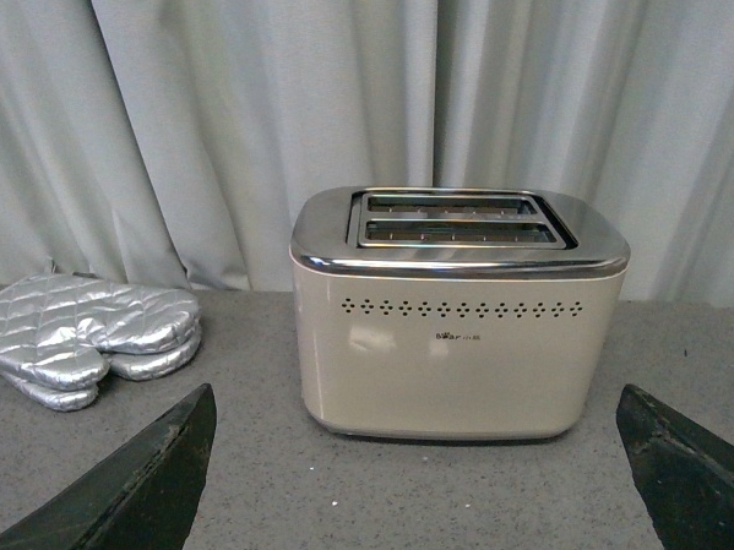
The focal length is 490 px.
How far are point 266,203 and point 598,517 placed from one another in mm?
475

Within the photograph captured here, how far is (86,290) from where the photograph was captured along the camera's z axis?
1.858 feet

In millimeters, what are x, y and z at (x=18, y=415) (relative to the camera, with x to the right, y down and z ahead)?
(-330, 134, 454)

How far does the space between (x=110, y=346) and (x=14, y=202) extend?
0.255m

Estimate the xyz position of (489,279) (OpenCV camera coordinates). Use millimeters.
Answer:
(84, 3, 333)

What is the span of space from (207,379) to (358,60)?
36.1cm

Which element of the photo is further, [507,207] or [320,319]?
[507,207]

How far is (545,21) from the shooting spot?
52.2 centimetres

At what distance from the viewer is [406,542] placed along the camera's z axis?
344 mm

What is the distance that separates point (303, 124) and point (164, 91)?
145 mm

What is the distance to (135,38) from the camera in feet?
1.551

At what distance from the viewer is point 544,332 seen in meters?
0.356

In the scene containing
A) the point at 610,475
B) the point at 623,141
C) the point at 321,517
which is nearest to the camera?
the point at 321,517

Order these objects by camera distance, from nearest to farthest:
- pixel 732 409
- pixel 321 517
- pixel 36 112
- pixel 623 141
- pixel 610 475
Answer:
pixel 321 517, pixel 610 475, pixel 732 409, pixel 36 112, pixel 623 141

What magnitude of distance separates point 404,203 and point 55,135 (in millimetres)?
407

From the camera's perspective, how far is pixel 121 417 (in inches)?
17.76

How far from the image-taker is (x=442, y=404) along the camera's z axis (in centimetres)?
39.0

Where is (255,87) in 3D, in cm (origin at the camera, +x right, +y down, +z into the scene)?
(-12.3, -20.6, 54.0)

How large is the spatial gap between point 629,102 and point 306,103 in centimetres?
37.0

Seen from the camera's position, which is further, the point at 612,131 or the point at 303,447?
the point at 612,131

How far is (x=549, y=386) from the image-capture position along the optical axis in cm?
38.3

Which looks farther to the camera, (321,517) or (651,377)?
(651,377)

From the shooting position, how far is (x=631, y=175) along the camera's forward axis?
581mm
